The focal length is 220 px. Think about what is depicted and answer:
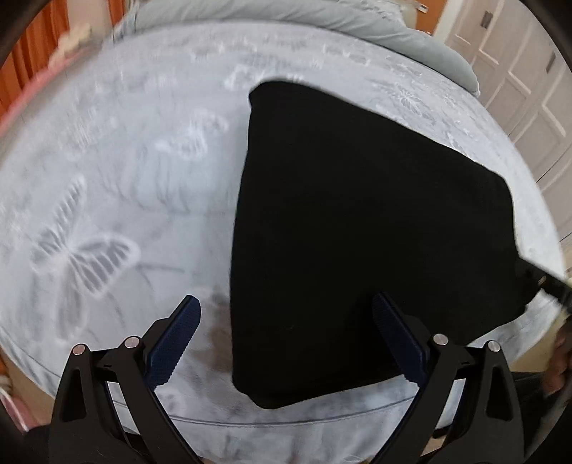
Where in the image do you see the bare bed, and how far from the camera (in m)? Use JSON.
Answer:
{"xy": [107, 178], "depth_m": 0.161}

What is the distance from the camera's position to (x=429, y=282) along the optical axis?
121mm

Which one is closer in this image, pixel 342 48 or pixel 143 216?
pixel 143 216

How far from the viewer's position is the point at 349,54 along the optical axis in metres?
0.403

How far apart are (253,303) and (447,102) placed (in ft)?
2.151

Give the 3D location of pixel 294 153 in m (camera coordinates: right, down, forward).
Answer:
(0.007, -0.056, 0.151)

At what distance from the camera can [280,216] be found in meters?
0.133

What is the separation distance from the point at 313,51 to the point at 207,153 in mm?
407

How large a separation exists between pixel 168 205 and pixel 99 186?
93 mm

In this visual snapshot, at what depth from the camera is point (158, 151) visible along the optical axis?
182 mm

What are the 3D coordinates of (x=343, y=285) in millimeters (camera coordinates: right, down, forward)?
(33, 30, 120)

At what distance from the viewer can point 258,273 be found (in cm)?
12.1

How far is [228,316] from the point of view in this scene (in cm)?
12.9

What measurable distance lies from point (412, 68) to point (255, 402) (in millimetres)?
889

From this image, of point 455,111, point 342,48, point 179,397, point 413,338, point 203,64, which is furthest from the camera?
point 342,48

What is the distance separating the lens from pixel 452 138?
0.936 ft

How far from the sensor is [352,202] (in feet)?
0.458

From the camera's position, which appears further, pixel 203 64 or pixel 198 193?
pixel 203 64
